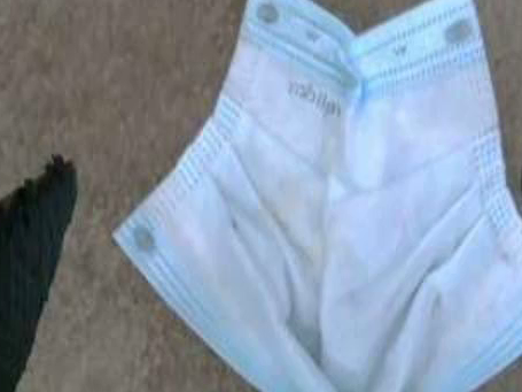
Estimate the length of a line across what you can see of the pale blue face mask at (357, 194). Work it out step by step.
True size ≈ 12.1 cm
Edge pixels: (133, 261), (500, 152)
Size in the image = sqrt((500 - 133)^2 + (261 - 152)^2) = 383 px
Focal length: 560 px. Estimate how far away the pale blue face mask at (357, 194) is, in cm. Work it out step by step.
Depth = focal length * true size / size in the image = 560 * 12.1 / 383 = 17.7 cm
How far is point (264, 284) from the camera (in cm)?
18.2
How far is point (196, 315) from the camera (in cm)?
18.2
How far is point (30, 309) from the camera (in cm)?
10.4
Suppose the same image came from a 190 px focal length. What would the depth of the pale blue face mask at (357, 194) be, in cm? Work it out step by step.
Depth = focal length * true size / size in the image = 190 * 12.1 / 383 = 6.0 cm
